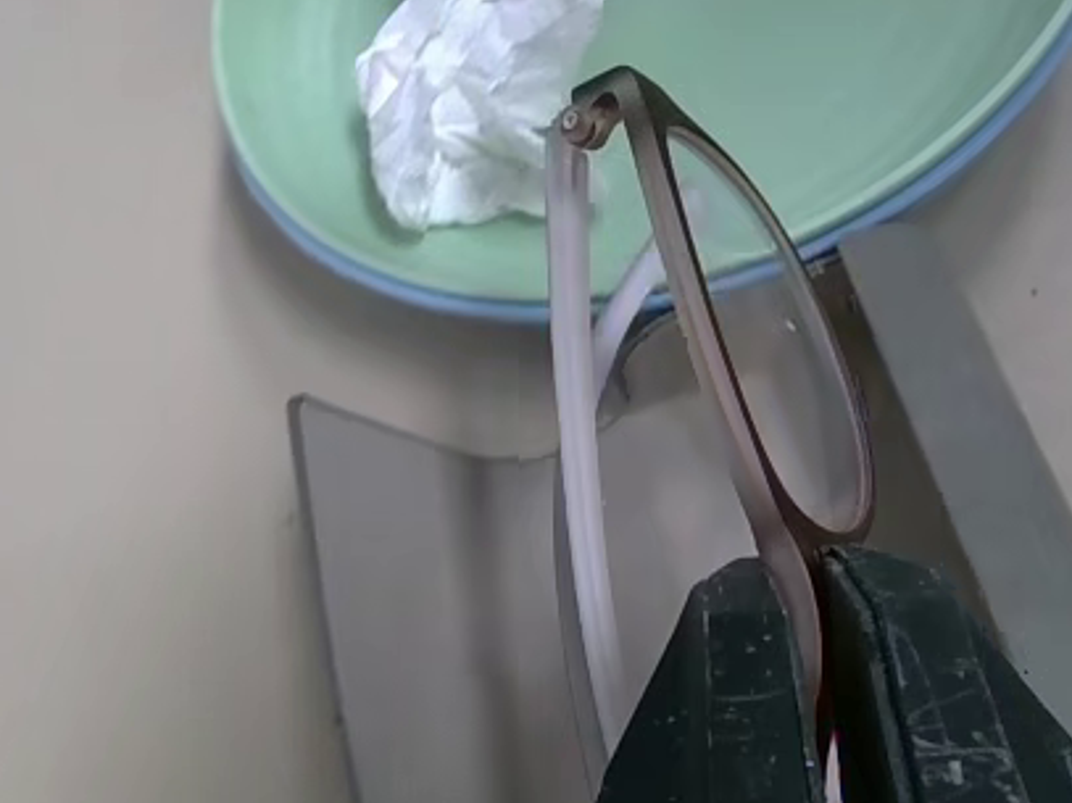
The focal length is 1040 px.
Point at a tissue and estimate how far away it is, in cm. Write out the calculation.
Location: (467, 69)
Edges: (408, 2), (586, 49)
Size in the image = sqrt((586 - 408)**2 + (49 - 2)**2) = 184 px
Actual size ~ 4.2 cm
Distance from the camera = focal length * actual size / size in the image = 1040 * 4.2 / 184 = 23.7 cm
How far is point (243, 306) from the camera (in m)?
0.23
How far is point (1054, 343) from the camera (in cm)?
18.3
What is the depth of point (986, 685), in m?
0.07
